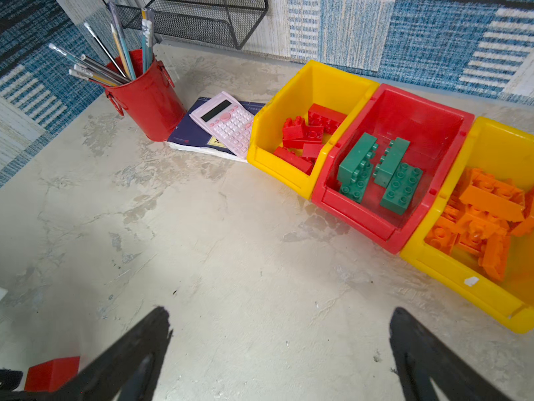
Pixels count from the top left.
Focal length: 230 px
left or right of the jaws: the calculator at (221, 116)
left
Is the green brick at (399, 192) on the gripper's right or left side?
right
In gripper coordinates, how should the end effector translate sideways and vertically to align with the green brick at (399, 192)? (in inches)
6.4 to the right / 1.7 down
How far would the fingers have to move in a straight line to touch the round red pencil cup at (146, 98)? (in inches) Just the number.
16.0
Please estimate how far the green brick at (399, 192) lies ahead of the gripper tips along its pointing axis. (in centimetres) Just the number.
20.6
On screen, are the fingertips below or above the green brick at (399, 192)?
below
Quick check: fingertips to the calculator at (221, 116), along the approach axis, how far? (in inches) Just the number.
14.5
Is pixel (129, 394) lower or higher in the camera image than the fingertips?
lower
